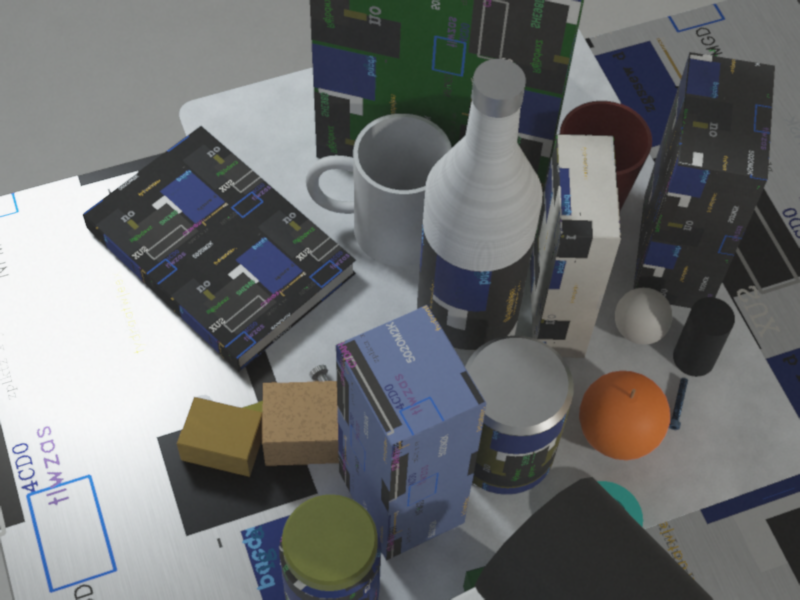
- checking depth order, the box @ (705, 177) or the spot at (243, 182) nearer the camera?
- the box @ (705, 177)
- the book @ (220, 246) further from lens than the jar @ (330, 551)
True or false?
- true
- Is it the case that the spot at (123, 232) is closer to the camera than the spot at (349, 407)? True or false?
- false
- What is the direct line distance between the jar @ (330, 551) and the spot at (173, 369)?
- 242 millimeters
- Is the separation between the mug @ (392, 165) and the camera under 3000 millimeters? True or false?
- true
- depth from camera for the spot at (62, 492)
- 990 millimeters
- What is the depth value of the spot at (670, 295)?
- 1068 millimeters
- Estimate the camera's range to the spot at (173, 369).
- 1042 millimeters
